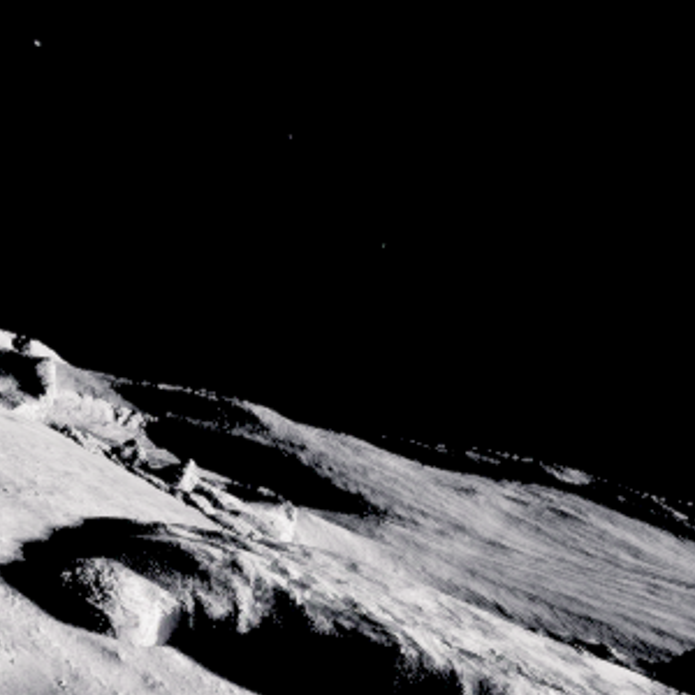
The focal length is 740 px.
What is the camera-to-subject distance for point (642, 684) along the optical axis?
643 inches

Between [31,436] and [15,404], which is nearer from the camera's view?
[31,436]

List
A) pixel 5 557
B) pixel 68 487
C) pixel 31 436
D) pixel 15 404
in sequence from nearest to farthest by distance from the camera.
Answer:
pixel 5 557
pixel 68 487
pixel 31 436
pixel 15 404

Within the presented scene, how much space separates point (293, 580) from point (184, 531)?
5.64ft

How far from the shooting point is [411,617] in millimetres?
13346

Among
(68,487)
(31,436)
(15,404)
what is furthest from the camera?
(15,404)

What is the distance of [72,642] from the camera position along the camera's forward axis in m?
5.43

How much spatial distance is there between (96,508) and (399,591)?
695 centimetres

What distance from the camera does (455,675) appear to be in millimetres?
7446

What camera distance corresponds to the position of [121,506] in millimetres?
12770

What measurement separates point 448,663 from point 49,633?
4.07 m

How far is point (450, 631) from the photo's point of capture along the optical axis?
13.5 m

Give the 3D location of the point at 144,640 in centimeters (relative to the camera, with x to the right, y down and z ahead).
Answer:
(-171, 251, 613)

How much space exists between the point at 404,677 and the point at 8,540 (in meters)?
4.08

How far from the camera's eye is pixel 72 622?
583cm

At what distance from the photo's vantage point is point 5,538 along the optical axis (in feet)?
23.2

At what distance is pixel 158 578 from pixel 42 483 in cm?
494

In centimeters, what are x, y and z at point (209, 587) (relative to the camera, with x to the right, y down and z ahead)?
(-135, 238, 713)

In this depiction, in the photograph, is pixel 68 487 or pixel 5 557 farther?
pixel 68 487

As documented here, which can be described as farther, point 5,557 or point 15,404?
point 15,404

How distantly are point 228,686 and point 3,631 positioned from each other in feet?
6.64

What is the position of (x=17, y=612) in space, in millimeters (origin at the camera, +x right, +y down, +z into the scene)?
(-2476, 2018, 5446)

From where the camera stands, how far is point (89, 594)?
610 cm
